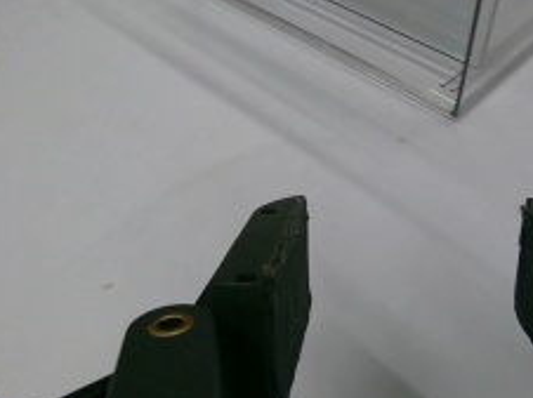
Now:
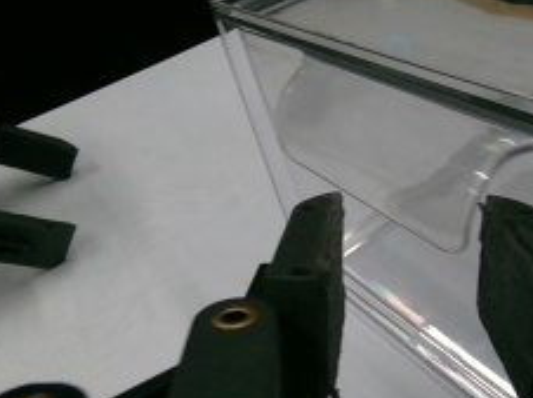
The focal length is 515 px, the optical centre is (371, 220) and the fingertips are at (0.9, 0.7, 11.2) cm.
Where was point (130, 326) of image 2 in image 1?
[42, 23]
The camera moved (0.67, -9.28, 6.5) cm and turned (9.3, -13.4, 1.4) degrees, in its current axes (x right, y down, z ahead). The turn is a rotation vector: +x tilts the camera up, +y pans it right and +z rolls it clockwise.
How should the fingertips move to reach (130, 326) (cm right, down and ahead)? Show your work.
Match in image 1: (42, 23)
Lens distortion: small
Without the rotation = (42, 23) rotated by (-9.3, 13.4, -1.4) degrees = (199, 135)
Shift in y = 135 − 326 = -191 px
Pixels from centre = 135 − 220 = -85 px
Depth = (focal length × move down − pixels from centre × move ahead) / shift = (515 × (-9.28) − (-85) × 6.5) / (-191) = (-4779.2 − (-552.5)) / (-191) = -4226.7 / (-191) = 22.1 cm
Right of the camera = (x − centre x) × depth / focal length = (130 − 371) × 22.1 / 515 = -10.3 cm
Down from the camera = (y − centre y) × depth / focal length = (326 − 220) × 22.1 / 515 = 4.5 cm
From the fingertips = (right, down, depth) − fingertips = (-10.3, 4.5, 22.1) − (0.9, 0.7, 11.2) = (-11.2, 3.8, 10.9) cm
Between the fingers? no
